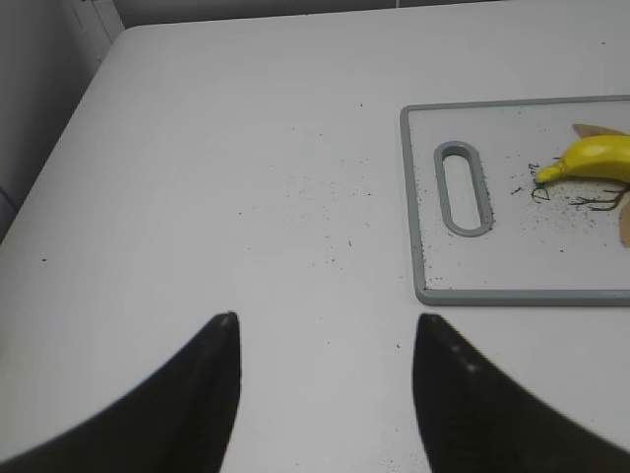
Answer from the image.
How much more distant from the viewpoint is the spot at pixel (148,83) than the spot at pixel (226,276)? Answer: 18.3 centimeters
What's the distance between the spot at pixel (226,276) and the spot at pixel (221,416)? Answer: 30.6 centimeters
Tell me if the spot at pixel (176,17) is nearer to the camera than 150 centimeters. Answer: yes
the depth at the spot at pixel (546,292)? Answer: 35.9 centimeters
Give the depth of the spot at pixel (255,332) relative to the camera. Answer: 36.8 centimeters
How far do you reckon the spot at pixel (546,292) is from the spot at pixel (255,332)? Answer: 21.9 centimeters
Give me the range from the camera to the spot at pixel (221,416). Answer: 10.2 centimeters
